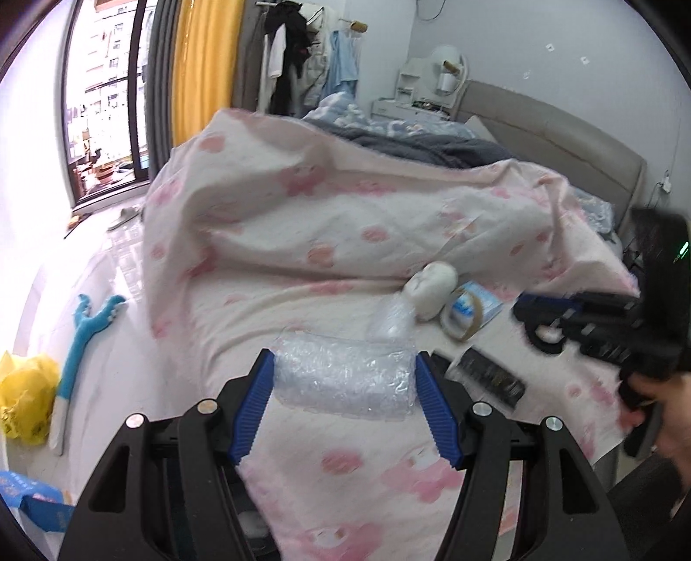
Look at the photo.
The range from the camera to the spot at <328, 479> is 14.4 centimetres.
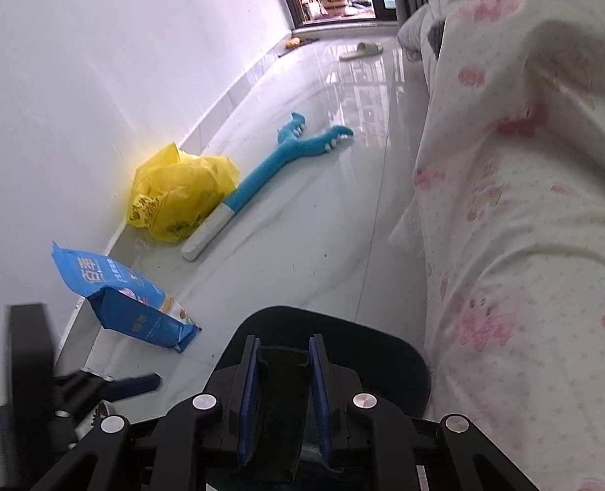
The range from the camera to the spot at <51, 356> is 9.7 centimetres.
